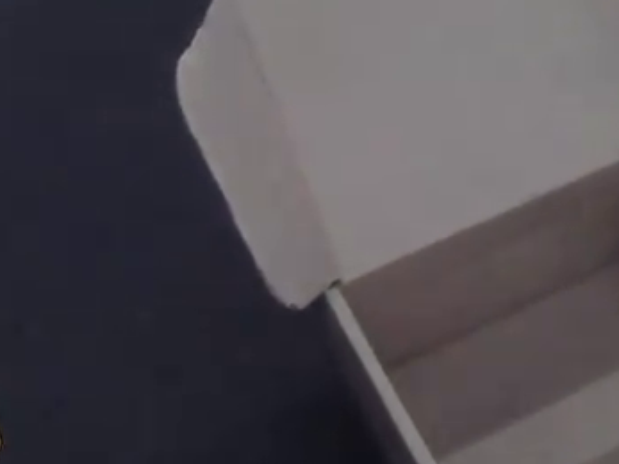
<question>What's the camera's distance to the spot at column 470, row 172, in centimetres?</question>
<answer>Approximately 38 cm.</answer>
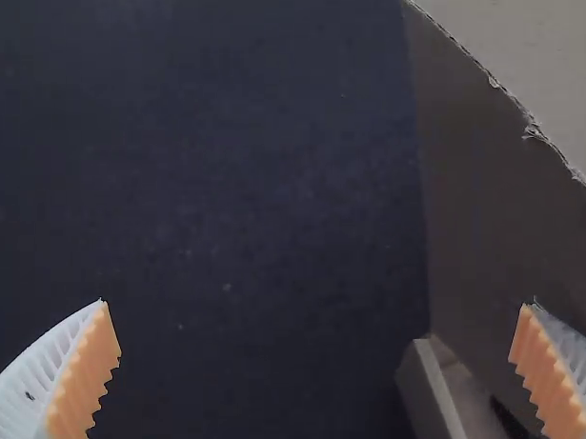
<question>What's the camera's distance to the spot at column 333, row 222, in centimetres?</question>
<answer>Approximately 31 cm.</answer>
